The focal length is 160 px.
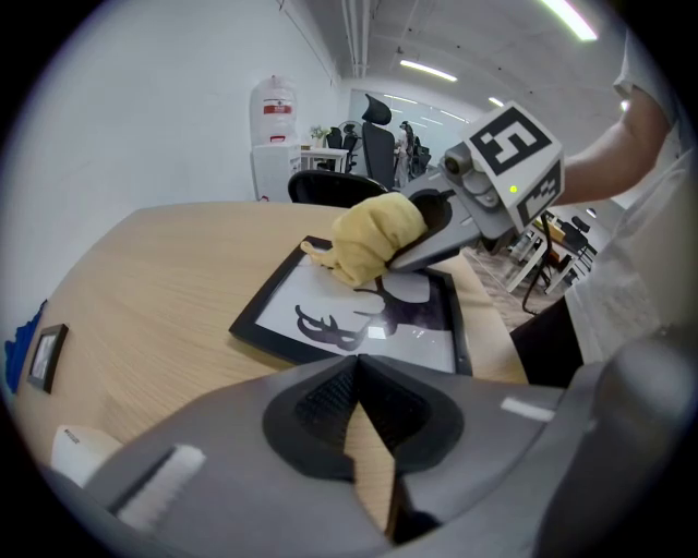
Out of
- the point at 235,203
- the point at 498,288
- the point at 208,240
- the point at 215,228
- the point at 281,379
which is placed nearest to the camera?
the point at 281,379

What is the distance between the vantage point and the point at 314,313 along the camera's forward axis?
0.145 metres

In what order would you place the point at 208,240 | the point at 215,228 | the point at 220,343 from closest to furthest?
the point at 220,343
the point at 208,240
the point at 215,228

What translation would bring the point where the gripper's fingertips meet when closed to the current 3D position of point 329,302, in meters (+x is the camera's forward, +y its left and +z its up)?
(0.045, 0.027, 0.031)

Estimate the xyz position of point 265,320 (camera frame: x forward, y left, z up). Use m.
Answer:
(0.132, 0.073, -0.037)

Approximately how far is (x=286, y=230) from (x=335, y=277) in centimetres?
13.2

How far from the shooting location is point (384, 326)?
14.4 cm

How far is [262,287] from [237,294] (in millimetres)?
32

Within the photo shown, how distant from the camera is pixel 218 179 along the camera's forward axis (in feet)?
2.237

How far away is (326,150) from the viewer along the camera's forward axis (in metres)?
1.521

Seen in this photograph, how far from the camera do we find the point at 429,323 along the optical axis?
0.151m

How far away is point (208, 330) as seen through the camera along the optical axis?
0.399 feet

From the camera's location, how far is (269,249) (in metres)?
0.210

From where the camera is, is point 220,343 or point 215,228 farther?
point 215,228

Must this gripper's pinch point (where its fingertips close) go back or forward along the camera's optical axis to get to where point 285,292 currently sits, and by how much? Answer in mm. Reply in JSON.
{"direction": "forward", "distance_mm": 47}

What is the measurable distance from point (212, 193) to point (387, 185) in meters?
1.081

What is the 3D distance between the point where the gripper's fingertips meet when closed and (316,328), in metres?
0.045

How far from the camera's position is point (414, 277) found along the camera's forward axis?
193 millimetres

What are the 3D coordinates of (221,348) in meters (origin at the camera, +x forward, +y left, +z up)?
(0.114, 0.109, -0.060)

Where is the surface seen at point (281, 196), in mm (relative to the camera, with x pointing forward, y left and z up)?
(1097, 502, 614)

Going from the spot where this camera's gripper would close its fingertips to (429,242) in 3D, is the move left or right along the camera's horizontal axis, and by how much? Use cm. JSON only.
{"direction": "right", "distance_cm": 6.9}

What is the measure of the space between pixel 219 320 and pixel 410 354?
0.177m

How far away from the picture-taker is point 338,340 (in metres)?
0.129

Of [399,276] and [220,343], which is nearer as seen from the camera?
[220,343]

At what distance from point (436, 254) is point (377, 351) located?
0.103 metres

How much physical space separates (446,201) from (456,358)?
14.9cm

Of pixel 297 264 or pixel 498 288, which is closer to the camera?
pixel 297 264
